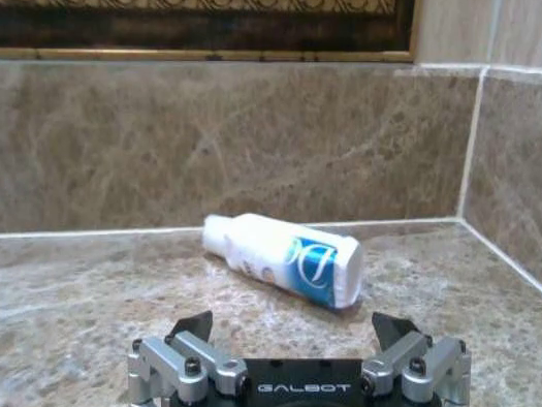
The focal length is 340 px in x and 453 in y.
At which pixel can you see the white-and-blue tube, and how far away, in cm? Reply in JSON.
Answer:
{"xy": [284, 258], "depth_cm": 24.1}

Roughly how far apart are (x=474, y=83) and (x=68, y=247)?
0.411 meters

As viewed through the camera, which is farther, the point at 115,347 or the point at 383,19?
the point at 383,19

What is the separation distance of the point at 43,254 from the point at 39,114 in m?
0.095

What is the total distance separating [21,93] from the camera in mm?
300

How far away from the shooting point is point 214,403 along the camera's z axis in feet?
0.393

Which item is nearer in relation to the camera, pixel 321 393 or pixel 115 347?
pixel 321 393

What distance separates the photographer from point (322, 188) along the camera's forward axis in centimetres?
34.7

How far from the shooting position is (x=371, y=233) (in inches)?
13.41

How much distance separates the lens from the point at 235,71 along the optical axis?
1.022ft

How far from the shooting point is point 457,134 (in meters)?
0.346

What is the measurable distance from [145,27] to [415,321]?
0.926 ft

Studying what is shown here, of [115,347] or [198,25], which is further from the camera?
[198,25]

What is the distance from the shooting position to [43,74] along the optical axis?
298 millimetres

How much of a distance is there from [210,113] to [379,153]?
17.2cm

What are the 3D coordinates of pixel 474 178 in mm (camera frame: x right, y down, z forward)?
(211, -20, 344)

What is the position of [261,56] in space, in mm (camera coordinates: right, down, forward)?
(-8, -101, 311)

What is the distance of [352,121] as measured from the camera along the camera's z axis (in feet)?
1.091
